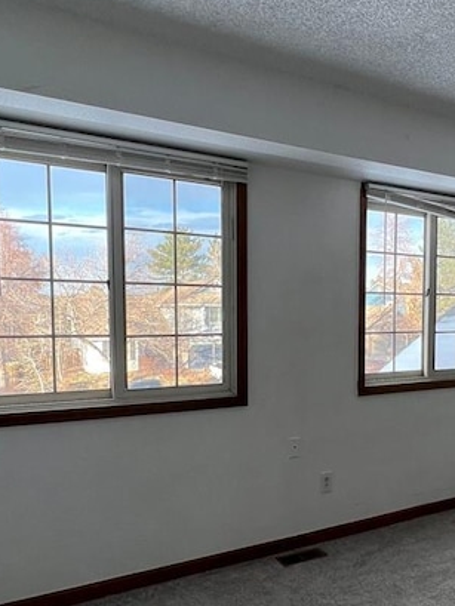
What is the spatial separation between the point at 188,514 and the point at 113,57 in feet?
7.12

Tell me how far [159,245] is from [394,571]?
2152 millimetres

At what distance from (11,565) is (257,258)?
1.94 metres

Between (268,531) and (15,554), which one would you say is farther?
(268,531)

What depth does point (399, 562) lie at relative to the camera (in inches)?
112

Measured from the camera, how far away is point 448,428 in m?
3.63

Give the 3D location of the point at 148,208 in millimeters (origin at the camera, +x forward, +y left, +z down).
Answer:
(2915, 375, -460)

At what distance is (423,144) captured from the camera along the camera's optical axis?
294 cm

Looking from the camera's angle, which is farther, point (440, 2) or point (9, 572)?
point (9, 572)

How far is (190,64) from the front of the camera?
243 centimetres

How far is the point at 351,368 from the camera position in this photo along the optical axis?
3.34 metres

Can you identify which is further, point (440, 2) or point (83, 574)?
point (83, 574)

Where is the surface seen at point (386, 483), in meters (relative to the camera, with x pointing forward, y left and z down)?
(3.41, -1.06, 1.21)

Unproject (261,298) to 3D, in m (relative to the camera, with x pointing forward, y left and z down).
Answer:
(3.11, -0.21, -0.01)

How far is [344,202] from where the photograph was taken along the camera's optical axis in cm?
333

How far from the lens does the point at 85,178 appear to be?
2.80m

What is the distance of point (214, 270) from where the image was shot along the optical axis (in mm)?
3059

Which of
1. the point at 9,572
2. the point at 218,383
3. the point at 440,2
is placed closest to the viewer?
the point at 440,2

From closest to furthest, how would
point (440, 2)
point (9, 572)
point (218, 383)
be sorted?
1. point (440, 2)
2. point (9, 572)
3. point (218, 383)

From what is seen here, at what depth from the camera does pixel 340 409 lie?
3.30 meters

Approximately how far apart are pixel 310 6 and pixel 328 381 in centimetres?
199

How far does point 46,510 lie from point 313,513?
152 centimetres

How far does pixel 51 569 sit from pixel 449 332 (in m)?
2.89
